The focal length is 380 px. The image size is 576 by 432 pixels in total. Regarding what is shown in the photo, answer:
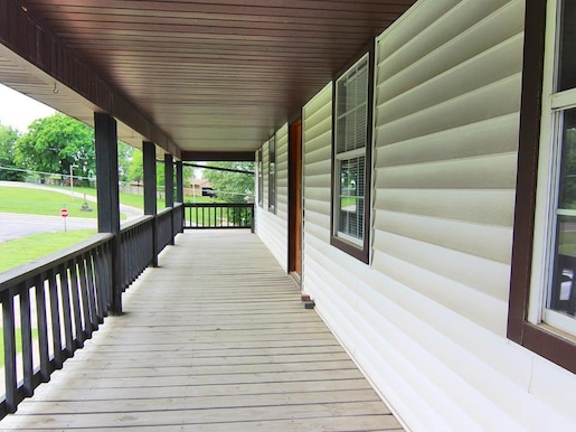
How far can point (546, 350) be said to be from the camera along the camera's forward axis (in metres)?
1.23

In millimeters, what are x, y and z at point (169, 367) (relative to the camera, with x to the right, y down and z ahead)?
(-881, 1124, 2775)

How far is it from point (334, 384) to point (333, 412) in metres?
0.34

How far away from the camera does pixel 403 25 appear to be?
229 cm

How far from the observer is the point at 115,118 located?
3.94 meters

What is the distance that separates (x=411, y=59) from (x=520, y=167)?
1.12 meters

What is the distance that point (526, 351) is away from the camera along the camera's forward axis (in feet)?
4.38

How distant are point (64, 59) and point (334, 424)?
9.53 feet

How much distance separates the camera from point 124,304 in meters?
4.26

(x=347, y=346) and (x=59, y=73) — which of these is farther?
(x=347, y=346)

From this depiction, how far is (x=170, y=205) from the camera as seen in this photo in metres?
8.76

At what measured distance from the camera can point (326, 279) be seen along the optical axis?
12.7 feet

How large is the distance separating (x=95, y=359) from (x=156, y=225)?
3.57 meters

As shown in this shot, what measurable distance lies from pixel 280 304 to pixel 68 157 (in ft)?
77.6

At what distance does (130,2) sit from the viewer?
6.41 ft

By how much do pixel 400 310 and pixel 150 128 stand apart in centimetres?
492

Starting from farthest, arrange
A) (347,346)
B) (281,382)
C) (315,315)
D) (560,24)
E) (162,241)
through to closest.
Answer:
(162,241)
(315,315)
(347,346)
(281,382)
(560,24)

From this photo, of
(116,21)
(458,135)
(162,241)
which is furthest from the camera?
(162,241)

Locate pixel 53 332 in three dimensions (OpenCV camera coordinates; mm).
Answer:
(-1677, 835, 2627)

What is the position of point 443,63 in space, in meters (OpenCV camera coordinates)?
(0.75, -0.74, 1.89)

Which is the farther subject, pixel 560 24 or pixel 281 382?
pixel 281 382

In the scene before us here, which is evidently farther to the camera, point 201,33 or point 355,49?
point 355,49

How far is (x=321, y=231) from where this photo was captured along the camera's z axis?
415cm
